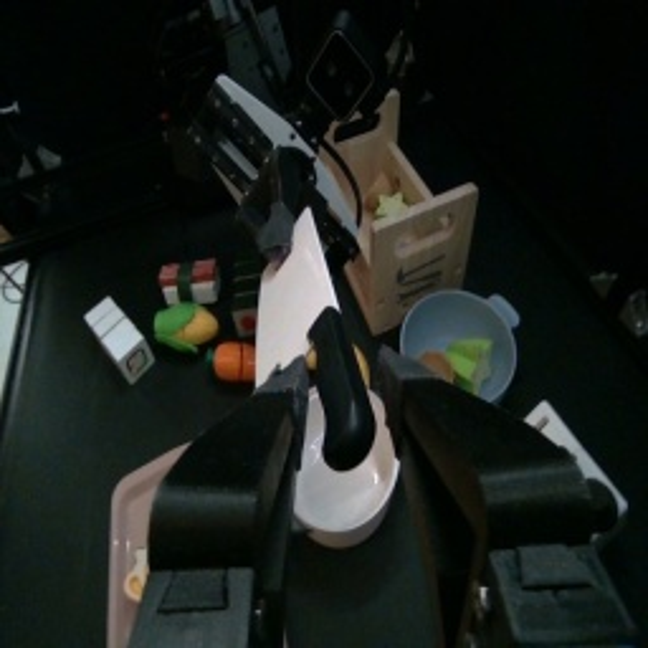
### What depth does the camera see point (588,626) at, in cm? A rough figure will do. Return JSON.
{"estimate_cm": 6}

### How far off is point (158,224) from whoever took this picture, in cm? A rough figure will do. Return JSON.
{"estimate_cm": 64}

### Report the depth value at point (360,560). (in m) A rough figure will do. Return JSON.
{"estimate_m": 0.34}

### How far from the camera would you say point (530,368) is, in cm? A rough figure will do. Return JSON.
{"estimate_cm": 42}

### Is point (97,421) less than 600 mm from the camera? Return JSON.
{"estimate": true}

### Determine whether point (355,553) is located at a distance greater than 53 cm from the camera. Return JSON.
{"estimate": false}

